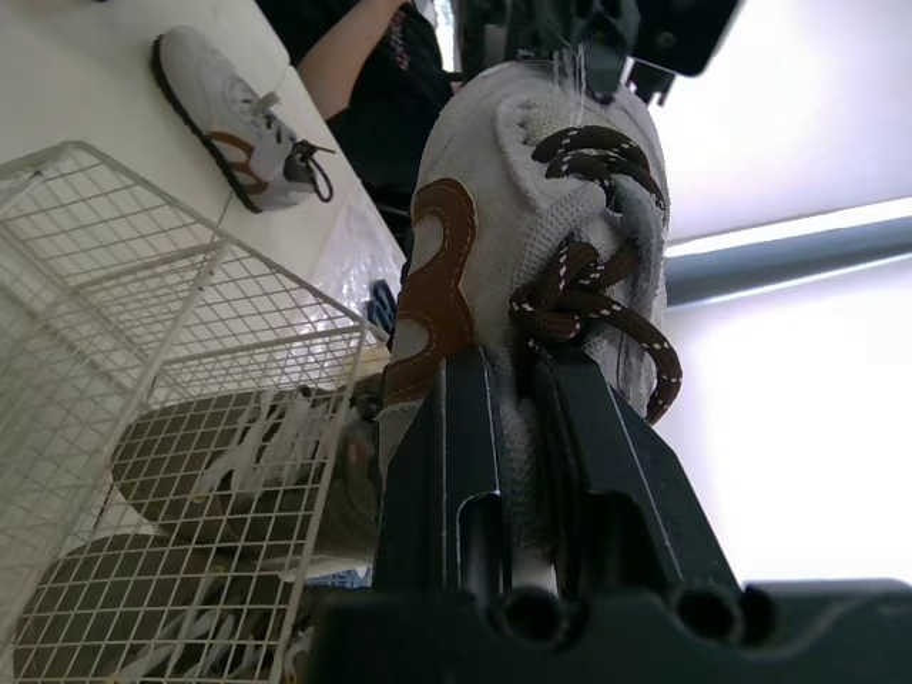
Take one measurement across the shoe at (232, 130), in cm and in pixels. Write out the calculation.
Actual size ≈ 7.4 cm
Opposite edges: (209, 152), (271, 93)
Apparent size = √((271 - 209)² + (152 - 93)²) = 86 px
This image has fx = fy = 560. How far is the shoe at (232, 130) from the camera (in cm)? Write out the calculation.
Distance from the camera = focal length × actual size / apparent size = 560 × 7.4 / 86 = 48.2 cm
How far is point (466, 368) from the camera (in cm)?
8.7
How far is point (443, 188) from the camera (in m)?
0.116
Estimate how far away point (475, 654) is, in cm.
4.6
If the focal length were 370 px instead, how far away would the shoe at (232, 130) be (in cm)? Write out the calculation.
Distance from the camera = focal length × actual size / apparent size = 370 × 7.4 / 86 = 31.8 cm
